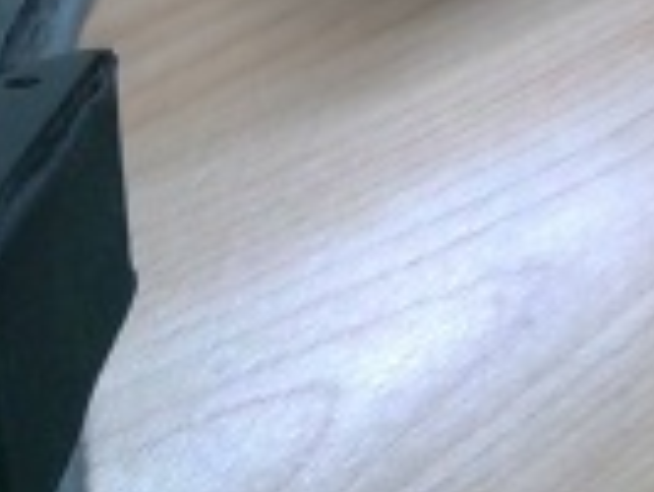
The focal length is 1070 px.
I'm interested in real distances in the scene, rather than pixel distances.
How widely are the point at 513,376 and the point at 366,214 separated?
3.5 centimetres

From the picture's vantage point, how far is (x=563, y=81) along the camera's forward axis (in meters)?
0.193

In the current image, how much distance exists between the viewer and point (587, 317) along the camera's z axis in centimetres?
16.8

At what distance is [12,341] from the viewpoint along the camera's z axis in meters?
0.079

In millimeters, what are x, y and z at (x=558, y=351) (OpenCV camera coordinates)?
(36, 16, 165)

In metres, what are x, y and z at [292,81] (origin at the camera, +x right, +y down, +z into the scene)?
(-0.006, -0.029, 0.188)

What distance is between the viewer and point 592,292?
171mm

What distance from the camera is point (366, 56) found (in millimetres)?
192

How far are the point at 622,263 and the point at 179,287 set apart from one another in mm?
71

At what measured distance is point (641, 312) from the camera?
6.66 inches

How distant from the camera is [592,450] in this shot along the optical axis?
0.157 m

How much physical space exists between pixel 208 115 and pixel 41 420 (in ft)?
0.342

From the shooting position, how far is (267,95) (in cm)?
18.6

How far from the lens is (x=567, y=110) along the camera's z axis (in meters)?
0.189

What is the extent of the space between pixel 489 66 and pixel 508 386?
0.206 ft

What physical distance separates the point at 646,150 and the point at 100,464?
10.5 centimetres

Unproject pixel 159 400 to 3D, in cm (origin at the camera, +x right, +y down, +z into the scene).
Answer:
(-2.3, 2.2, 15.6)

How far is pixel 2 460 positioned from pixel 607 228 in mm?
123
